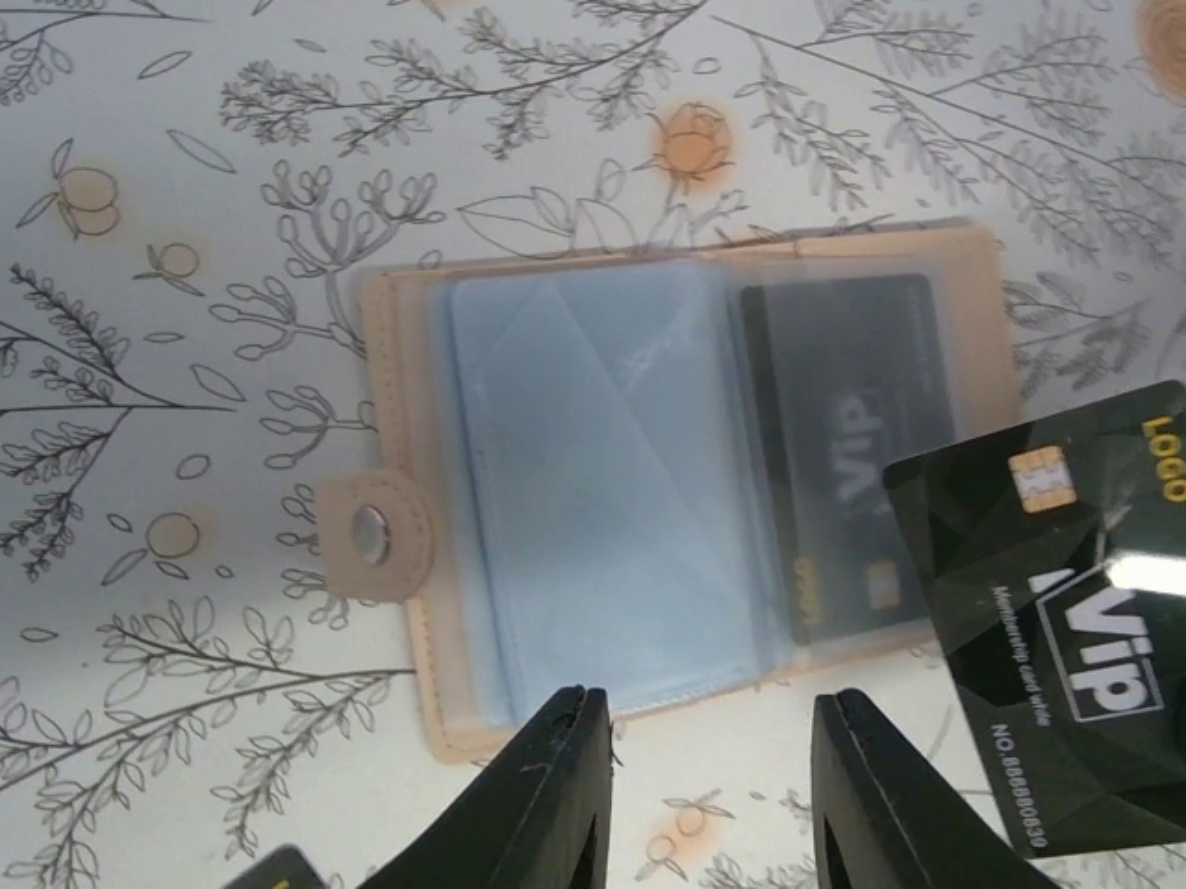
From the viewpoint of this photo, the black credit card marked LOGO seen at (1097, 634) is 0.14 metres away.
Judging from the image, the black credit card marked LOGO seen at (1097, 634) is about 0.03 metres long.
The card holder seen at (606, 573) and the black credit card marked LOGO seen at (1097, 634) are 0.10 metres apart.
